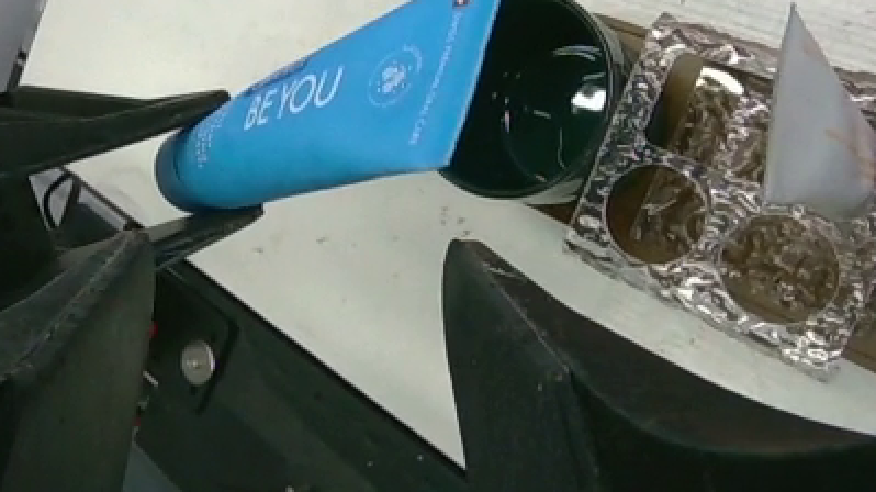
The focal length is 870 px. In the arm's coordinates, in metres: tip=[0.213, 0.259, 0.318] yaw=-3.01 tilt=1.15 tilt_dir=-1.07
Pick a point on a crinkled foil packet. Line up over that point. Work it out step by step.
Crinkled foil packet: at (675, 220)
Spot straight below the gripper: (668, 264)
Gap right in the image ≈ 0.004 m
Gap up in the image ≈ 0.016 m
Image right, in the arm's axes = (cos(yaw), sin(yaw)) = (cos(-3.01), sin(-3.01)) = (-0.991, -0.131)
Image up, in the arm's axes = (-sin(yaw), cos(yaw)) = (0.131, -0.991)
Move = gap right × image right + gap up × image up = 0.004 × (-0.991, -0.131) + 0.016 × (0.131, -0.991) = (-0.002, -0.016) m
New position = tip + move = (0.213, 0.259) + (-0.002, -0.016) = (0.211, 0.243) m
Distance to move = √((-0.002)² + (-0.016)²) = 0.016 m
Lined up to begin with (within 0.02 m)? 0.016 < 0.02, so yes
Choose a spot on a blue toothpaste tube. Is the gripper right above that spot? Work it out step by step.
Blue toothpaste tube: at (372, 106)
Spot straight below the gripper: (668, 264)
Gap right in the image ≈ 0.001 m
Gap up in the image ≈ 0.029 m
Image right, in the arm's axes = (cos(yaw), sin(yaw)) = (cos(-3.01), sin(-3.01)) = (-0.991, -0.131)
Image up, in the arm's axes = (-sin(yaw), cos(yaw)) = (0.131, -0.991)
Move = gap right × image right + gap up × image up = 0.001 × (-0.991, -0.131) + 0.029 × (0.131, -0.991) = (0.003, -0.029) m
New position = tip + move = (0.213, 0.259) + (0.003, -0.029) = (0.216, 0.230) m
Distance to move = √(0.003² + (-0.029)²) = 0.029 m
Lined up (within 0.02 m)? 0.029 ≥ 0.02, so no
